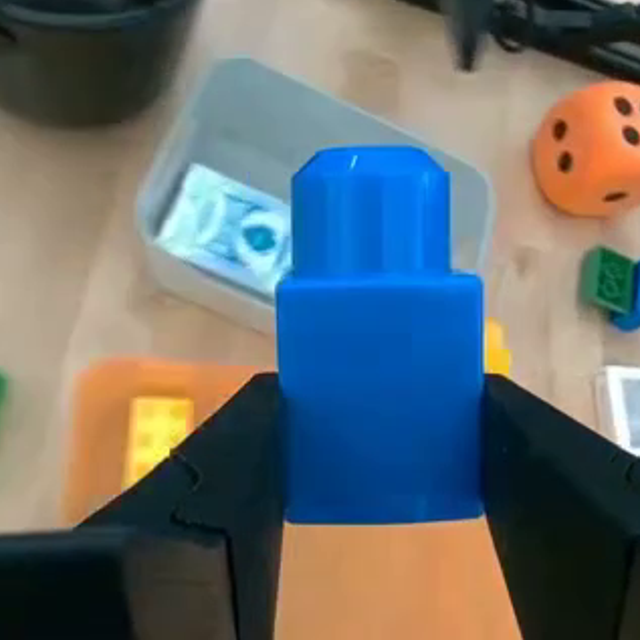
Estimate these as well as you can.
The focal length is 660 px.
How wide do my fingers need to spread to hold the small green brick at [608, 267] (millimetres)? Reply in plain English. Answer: Edge to edge, the small green brick at [608, 267] spans 38 millimeters.
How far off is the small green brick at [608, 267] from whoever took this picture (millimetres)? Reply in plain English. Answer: The camera depth at the small green brick at [608, 267] is 502 millimeters.
